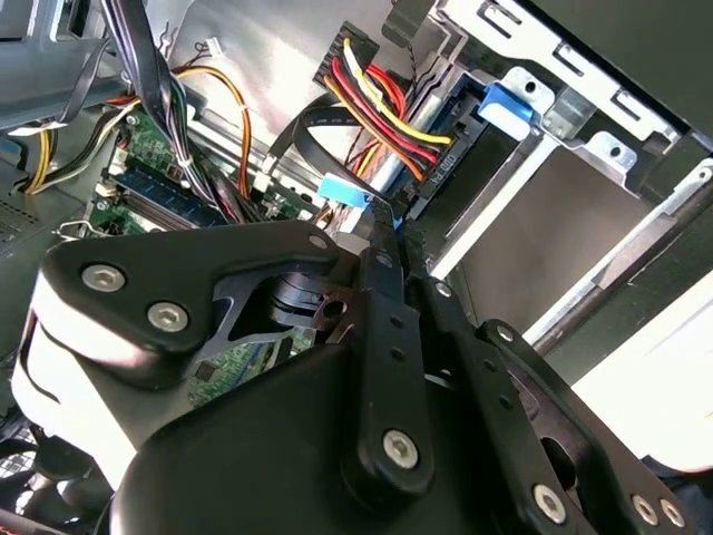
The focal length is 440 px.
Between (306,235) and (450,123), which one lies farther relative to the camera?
(450,123)

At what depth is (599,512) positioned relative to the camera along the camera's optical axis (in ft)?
0.26

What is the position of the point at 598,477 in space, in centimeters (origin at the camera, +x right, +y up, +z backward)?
(4.7, -4.1, -8.5)

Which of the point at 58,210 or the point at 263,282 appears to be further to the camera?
the point at 58,210

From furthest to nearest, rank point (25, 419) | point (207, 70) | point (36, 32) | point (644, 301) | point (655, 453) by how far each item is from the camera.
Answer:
point (655, 453)
point (25, 419)
point (207, 70)
point (36, 32)
point (644, 301)

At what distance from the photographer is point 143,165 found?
30.3 cm

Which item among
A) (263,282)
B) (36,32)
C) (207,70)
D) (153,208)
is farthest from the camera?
(153,208)

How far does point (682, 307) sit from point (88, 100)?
1.415ft

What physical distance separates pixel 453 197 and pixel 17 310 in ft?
1.08

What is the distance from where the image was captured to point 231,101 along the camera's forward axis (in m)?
0.29

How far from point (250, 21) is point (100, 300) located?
0.26 meters

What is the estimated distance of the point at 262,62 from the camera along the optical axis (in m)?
0.28

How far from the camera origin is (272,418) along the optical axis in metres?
0.07

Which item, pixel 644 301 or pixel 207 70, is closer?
pixel 644 301

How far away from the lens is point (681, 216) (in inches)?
5.39

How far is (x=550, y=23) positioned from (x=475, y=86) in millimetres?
35

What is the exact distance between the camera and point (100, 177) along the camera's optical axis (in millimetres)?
324

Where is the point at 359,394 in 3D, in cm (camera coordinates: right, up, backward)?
(0.1, -2.1, -7.1)

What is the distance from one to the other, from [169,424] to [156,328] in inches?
0.58

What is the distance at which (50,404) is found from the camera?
0.08m

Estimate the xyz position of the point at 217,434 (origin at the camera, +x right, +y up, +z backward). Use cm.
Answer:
(-1.9, -2.3, -6.1)

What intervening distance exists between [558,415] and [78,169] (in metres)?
0.33

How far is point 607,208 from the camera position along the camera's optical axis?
0.19 metres
